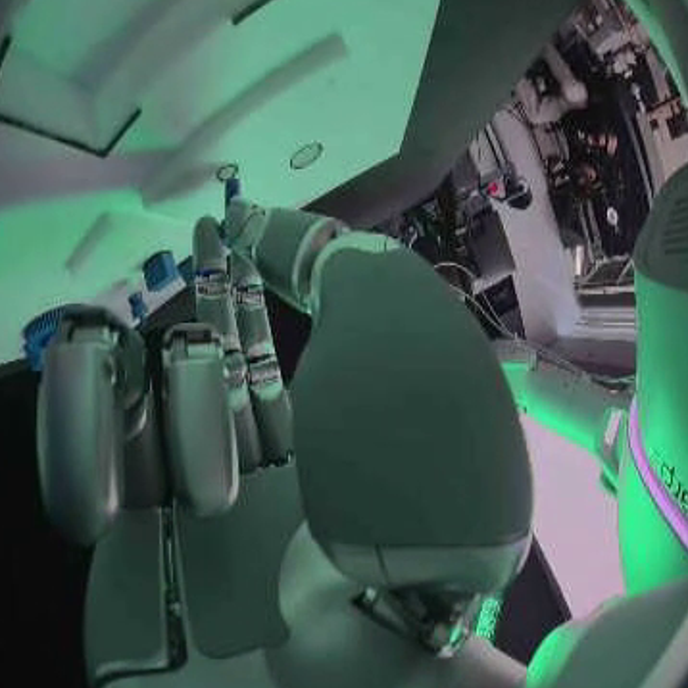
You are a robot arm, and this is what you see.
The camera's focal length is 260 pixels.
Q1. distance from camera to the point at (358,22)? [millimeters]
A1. Its depth is about 69 millimeters.

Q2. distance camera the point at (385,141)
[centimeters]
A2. 18.8 centimeters or so.

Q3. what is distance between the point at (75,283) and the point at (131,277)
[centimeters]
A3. roughly 4.7 centimeters

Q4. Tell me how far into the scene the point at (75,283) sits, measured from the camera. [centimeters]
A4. Maybe 10.9 centimeters.

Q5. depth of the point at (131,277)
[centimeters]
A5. 15.4 centimeters or so.

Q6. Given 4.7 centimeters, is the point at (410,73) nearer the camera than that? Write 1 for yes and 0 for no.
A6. 0

